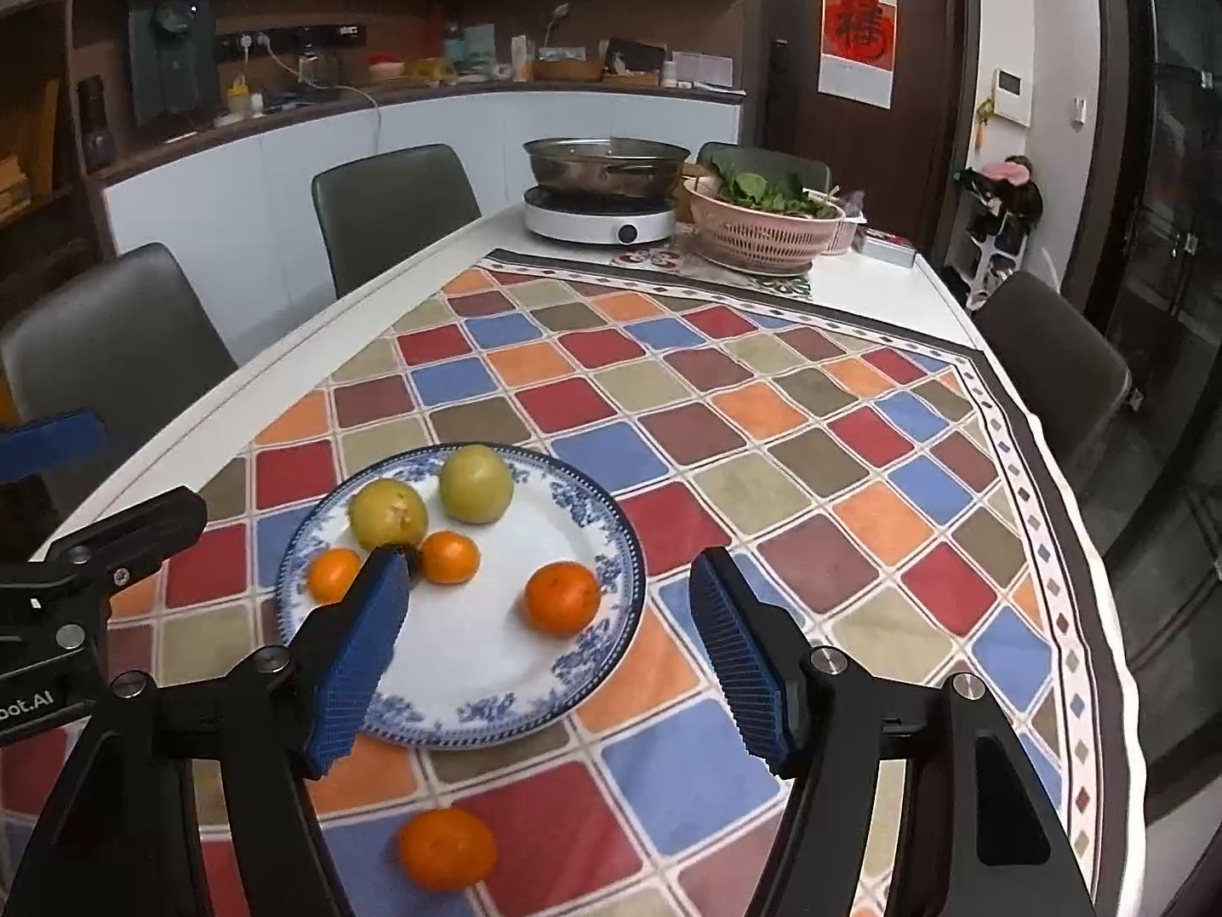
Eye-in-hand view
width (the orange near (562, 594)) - 3.9 cm
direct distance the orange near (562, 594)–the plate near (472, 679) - 6.5 cm
